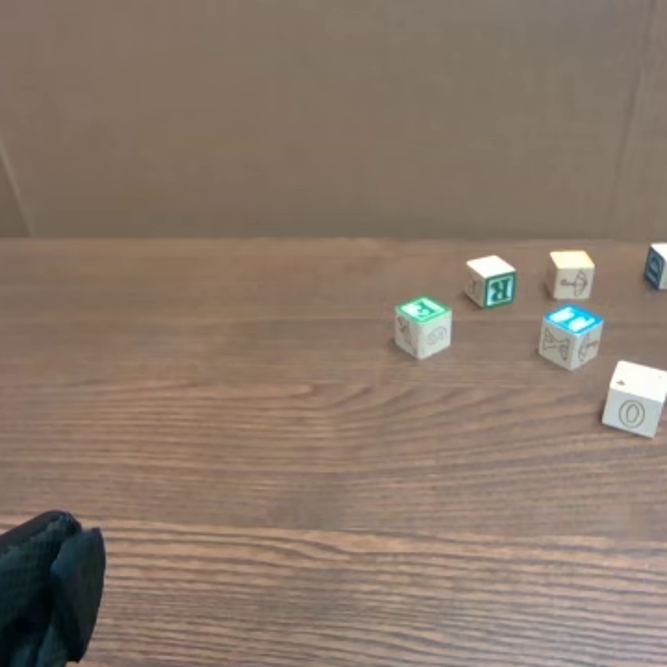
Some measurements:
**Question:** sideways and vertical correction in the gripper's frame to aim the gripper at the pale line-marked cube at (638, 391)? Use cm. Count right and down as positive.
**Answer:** [+14.8, +10.8]

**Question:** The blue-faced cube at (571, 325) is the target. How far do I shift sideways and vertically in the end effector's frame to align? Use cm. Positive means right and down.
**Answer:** [+12.9, +9.9]

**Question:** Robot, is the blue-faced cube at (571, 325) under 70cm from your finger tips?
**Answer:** yes

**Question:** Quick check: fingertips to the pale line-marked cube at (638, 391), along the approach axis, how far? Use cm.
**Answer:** 22.4

